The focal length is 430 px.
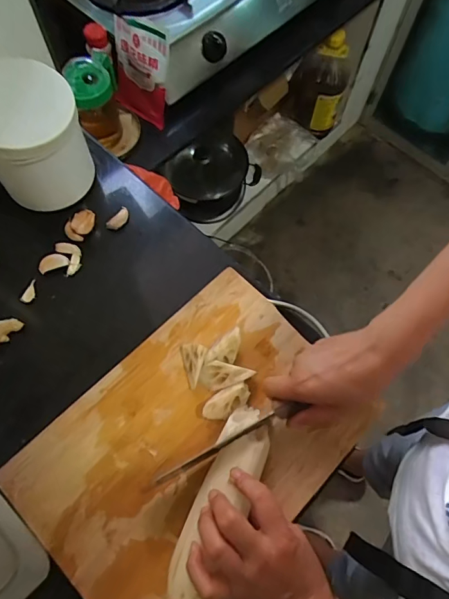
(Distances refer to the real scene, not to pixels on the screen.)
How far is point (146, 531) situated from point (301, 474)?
0.162 meters

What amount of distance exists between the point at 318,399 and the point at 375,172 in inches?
54.78

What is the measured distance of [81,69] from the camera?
2.170 feet

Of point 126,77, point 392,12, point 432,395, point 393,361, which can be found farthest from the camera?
point 432,395

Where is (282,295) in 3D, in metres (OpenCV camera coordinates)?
(0.187, -0.014, 1.388)

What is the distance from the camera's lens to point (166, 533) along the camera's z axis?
1.343 ft

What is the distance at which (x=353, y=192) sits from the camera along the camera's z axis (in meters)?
1.541

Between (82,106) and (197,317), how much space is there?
430 mm

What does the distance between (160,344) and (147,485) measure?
145 mm

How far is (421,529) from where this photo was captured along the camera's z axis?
368 mm

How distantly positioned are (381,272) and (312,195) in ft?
1.166

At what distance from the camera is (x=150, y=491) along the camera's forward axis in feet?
1.386

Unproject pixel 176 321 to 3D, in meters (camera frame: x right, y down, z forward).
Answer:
(-0.055, 0.025, 0.488)

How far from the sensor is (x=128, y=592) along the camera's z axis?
1.280 ft

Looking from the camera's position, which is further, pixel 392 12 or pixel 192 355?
pixel 392 12

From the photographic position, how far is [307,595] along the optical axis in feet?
1.129

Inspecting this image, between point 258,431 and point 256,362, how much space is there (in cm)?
8.1

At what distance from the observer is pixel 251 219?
4.579 ft

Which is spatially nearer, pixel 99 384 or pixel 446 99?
pixel 99 384

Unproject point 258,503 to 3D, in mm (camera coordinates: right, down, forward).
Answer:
(28, 168, 351)

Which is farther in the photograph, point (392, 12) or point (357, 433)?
point (392, 12)

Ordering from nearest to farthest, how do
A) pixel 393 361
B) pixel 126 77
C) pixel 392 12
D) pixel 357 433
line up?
1. pixel 393 361
2. pixel 357 433
3. pixel 126 77
4. pixel 392 12

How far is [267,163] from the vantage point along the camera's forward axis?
1.343 meters
